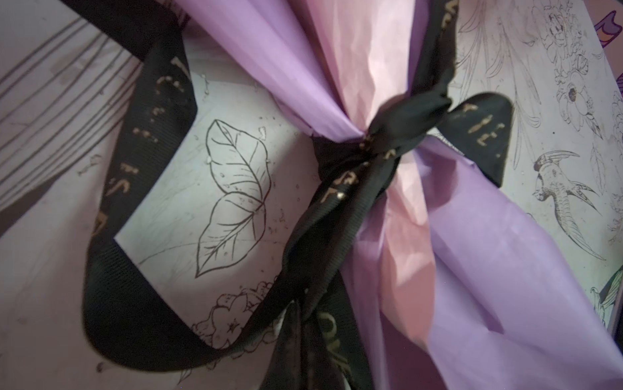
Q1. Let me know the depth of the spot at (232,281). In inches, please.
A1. 3.9

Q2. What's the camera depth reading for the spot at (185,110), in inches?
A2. 3.7

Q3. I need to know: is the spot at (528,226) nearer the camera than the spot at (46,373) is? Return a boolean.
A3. false

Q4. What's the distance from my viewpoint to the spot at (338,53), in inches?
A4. 3.0

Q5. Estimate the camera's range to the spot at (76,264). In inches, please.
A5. 3.0

